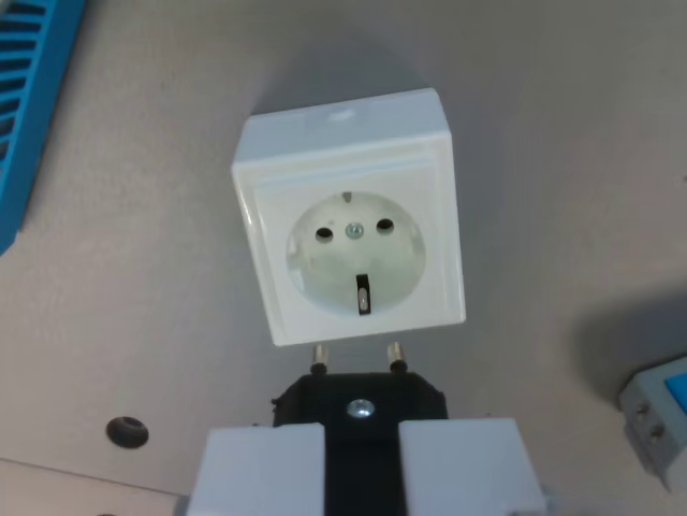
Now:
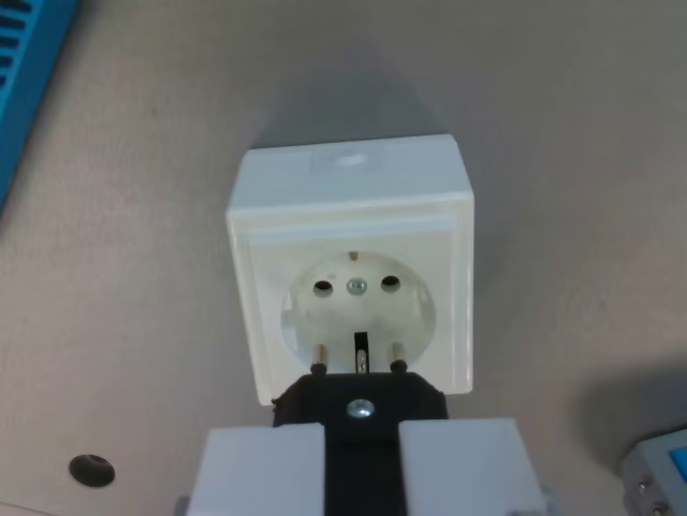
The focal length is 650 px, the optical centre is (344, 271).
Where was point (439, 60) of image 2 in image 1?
[417, 20]
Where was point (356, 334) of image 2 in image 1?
[358, 276]
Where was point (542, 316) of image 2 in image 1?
[533, 257]
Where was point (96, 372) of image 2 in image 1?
[125, 337]
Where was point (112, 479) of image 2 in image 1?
[146, 440]
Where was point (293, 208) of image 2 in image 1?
[290, 156]
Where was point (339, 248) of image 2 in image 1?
[334, 189]
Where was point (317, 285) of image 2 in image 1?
[318, 232]
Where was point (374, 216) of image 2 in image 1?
[362, 159]
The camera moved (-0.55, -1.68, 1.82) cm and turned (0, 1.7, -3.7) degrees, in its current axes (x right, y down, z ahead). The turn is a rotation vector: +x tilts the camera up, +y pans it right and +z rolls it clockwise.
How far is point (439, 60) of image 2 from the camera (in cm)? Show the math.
Same point in image 1: (417, 20)
Lens distortion: small
With the camera's turn undone = (417, 20) rotated by (0, -1.7, 3.7) degrees = (414, 25)
Parallax in y = 25 - 60 = -35 px
Pixels from centre = 25 - 271 = -246 px
Depth = (focal length × move down - pixels from centre × move ahead) / parallax = (650 × (-1.68) - (-246) × 1.82) / (-35) = (-1092 - (-447.72)) / (-35) = -644.28 / (-35) = 18.4 cm
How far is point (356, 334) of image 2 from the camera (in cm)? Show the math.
Same point in image 1: (358, 276)
Lens distortion: small
With the camera's turn undone = (358, 276) rotated by (0, -1.7, 3.7) degrees = (338, 276)
Parallax in y = 276 - 334 = -58 px
Pixels from centre = 276 - 271 = 5 px
Depth = (focal length × move down - pixels from centre × move ahead) / parallax = (650 × (-1.68) - 5 × 1.82) / (-58) = (-1092 - 9.1) / (-58) = -1101.1 / (-58) = 19.0 cm
